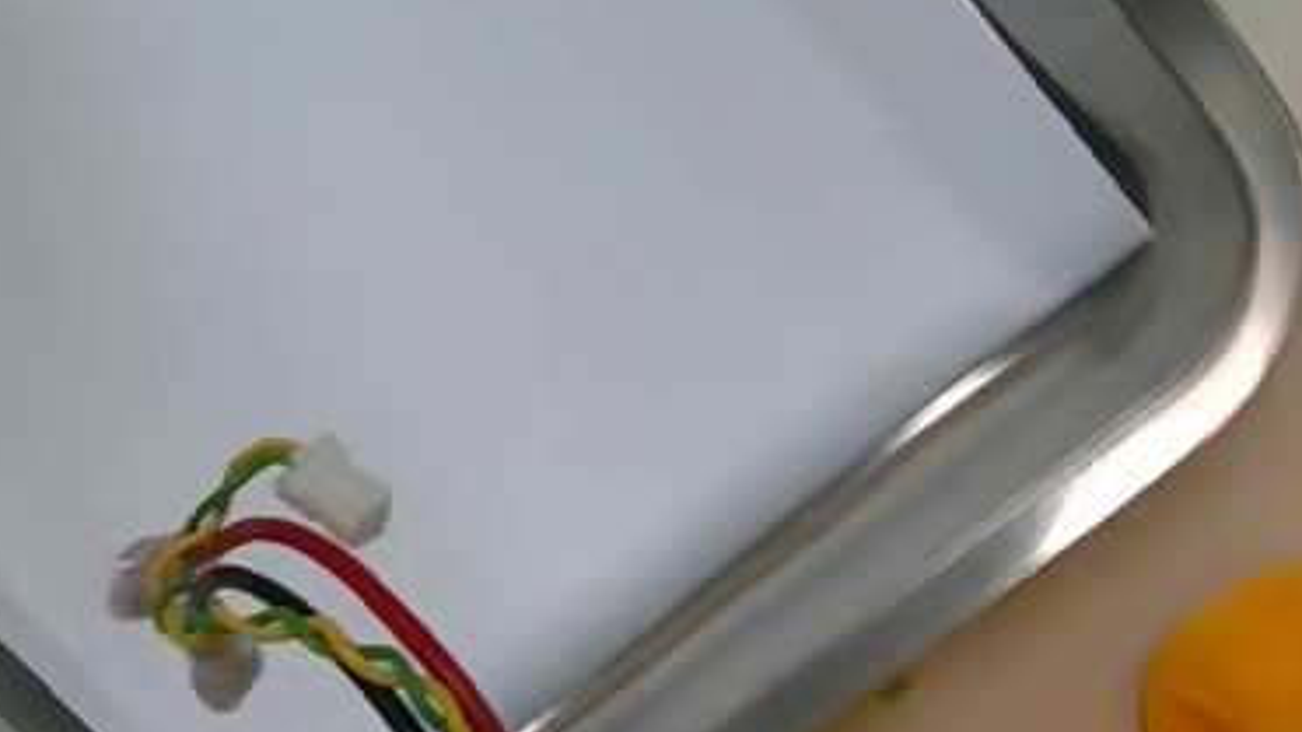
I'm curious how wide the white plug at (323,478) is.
1.3 cm wide.
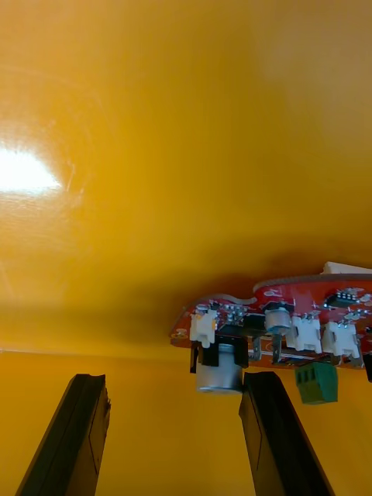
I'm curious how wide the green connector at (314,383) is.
1.7 cm wide.
